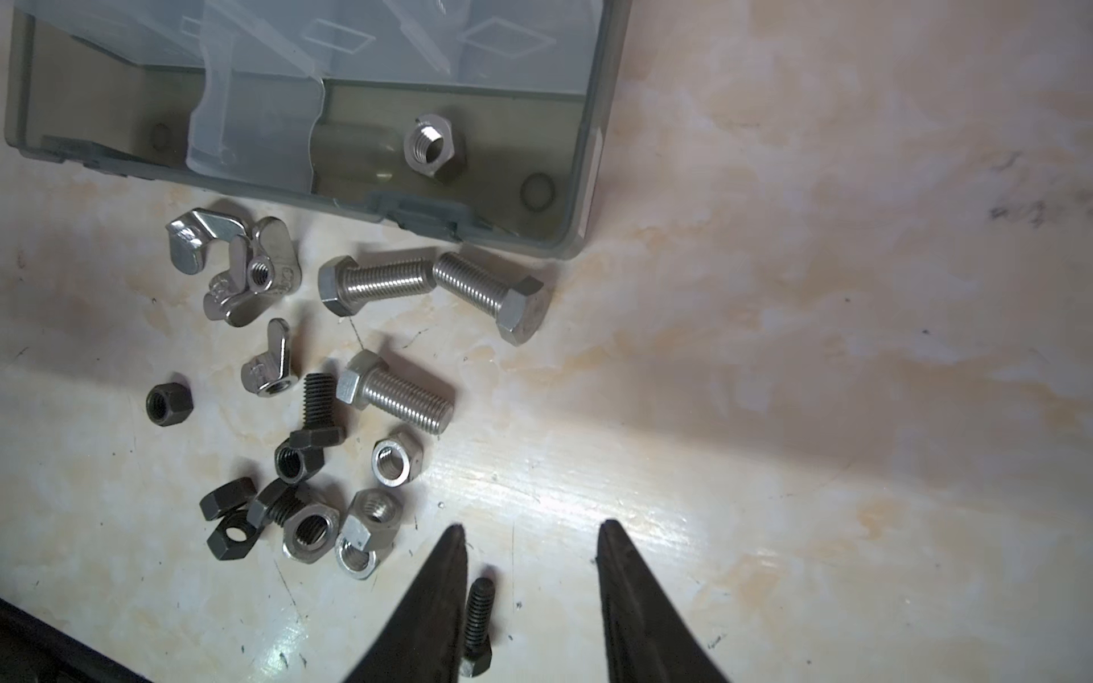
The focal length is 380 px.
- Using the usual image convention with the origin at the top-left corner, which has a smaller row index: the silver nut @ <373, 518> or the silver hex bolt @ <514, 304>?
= the silver hex bolt
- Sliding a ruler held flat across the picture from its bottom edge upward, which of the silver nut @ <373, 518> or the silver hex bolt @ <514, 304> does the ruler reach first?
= the silver nut
